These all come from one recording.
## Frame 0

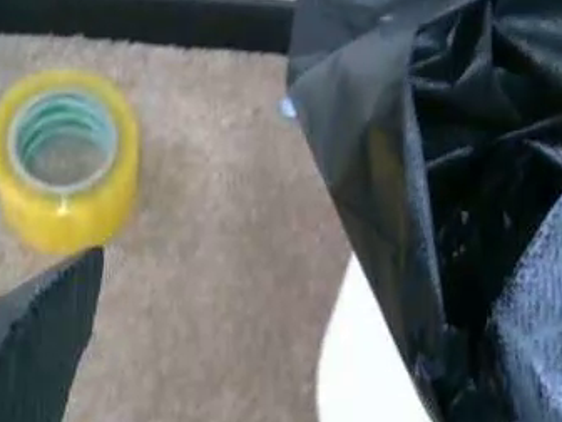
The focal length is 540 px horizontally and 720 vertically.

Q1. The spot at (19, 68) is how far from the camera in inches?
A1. 20.6

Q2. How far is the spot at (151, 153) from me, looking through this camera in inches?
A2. 20.3

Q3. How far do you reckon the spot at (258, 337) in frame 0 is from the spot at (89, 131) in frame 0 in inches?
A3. 8.1

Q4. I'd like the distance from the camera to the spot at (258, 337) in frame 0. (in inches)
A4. 17.9

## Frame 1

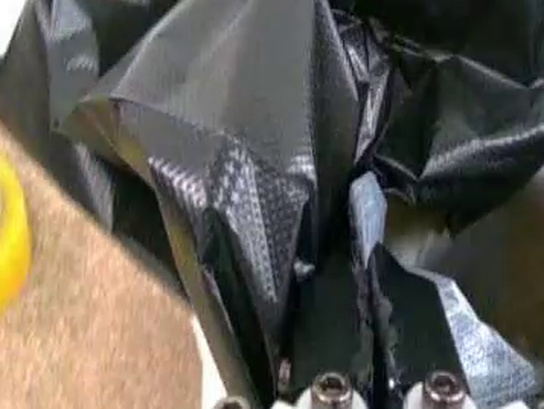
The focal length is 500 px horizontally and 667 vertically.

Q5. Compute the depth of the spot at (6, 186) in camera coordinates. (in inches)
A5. 17.2

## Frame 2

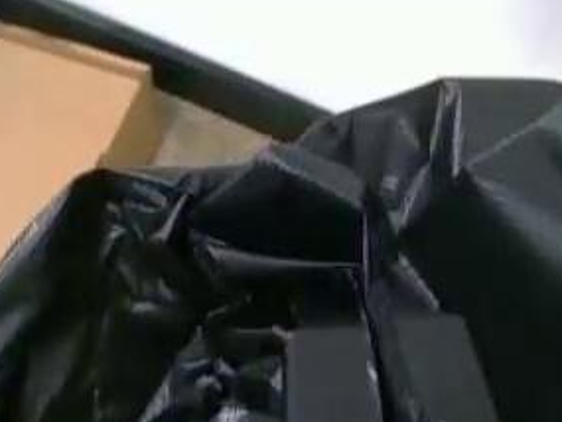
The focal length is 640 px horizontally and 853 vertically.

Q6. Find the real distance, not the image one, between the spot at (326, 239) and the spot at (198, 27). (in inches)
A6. 17.6

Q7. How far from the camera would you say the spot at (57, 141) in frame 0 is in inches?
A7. 19.2

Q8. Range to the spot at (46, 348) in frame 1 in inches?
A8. 16.4

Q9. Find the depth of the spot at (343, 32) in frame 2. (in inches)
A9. 18.6

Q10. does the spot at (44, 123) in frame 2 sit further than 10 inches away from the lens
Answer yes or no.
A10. yes

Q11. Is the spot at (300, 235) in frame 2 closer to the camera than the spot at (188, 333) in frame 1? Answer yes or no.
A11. yes

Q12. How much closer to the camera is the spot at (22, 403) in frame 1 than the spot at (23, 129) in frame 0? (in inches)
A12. 2.6

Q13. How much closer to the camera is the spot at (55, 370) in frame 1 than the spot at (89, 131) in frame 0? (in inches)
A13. 3.2

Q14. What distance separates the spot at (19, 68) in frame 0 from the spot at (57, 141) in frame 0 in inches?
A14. 3.3

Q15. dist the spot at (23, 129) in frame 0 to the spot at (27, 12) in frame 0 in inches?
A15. 4.6

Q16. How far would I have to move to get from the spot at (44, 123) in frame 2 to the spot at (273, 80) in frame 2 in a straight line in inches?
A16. 8.2

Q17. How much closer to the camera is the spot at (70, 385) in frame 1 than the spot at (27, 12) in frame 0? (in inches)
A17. 4.7

